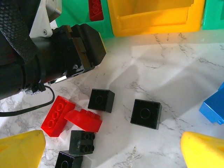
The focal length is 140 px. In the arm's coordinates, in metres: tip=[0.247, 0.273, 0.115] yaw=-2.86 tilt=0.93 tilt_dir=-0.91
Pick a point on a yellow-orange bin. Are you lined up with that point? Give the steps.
Yellow-orange bin: pixel (154, 17)
Where the gripper would land if lowered straight down: (148, 141)
Offset right in the picture ≈ 0.034 m
Offset up in the picture ≈ 0.154 m
Picture right, in the arm's axes = (cos(yaw), sin(yaw)) = (cos(-2.86), sin(-2.86)) = (-0.961, -0.278)
Picture up, in the arm's axes = (-sin(yaw), cos(yaw)) = (0.278, -0.961)
Move = offset right * picture right + offset up * picture up = 0.034 * (-0.961, -0.278) + 0.154 * (0.278, -0.961) = (0.010, -0.157) m
New position = tip + move = (0.247, 0.273) + (0.010, -0.157) = (0.257, 0.116) m
Distance to move = sqrt(0.010^2 + (-0.157)^2) = 0.157 m
Lined up (within 0.02 m)? 0.157 >= 0.02, so no
